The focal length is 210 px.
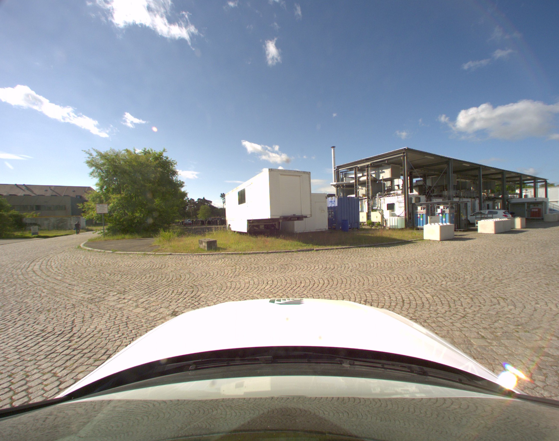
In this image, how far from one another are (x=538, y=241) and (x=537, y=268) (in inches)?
264

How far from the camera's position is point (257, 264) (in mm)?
7043

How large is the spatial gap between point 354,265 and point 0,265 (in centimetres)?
1360

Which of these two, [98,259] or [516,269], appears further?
[98,259]

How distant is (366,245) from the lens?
9.86m

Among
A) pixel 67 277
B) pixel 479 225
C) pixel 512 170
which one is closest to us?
pixel 67 277

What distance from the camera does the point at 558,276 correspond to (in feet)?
16.0

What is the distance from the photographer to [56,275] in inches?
260

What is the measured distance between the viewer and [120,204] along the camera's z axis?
742 inches

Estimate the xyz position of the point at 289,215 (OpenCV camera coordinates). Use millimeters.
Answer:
(320, -214, 10865)

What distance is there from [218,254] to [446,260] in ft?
27.4

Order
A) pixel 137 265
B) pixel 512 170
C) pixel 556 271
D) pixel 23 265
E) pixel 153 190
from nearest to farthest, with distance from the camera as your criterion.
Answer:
pixel 556 271
pixel 137 265
pixel 23 265
pixel 153 190
pixel 512 170

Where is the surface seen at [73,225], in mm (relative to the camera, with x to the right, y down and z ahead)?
(-36116, 1103, 36008)

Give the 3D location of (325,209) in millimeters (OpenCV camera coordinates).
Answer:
(3206, -731, 16016)

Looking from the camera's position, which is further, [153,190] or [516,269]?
[153,190]

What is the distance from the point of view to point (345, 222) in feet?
52.2

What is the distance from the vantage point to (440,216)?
13566 millimetres

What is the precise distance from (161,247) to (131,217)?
446 inches

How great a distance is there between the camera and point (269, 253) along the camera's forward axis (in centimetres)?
899

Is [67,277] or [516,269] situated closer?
[516,269]

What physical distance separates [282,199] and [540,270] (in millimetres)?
8849

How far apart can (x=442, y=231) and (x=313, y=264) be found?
8.65m

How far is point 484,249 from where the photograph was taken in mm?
8379
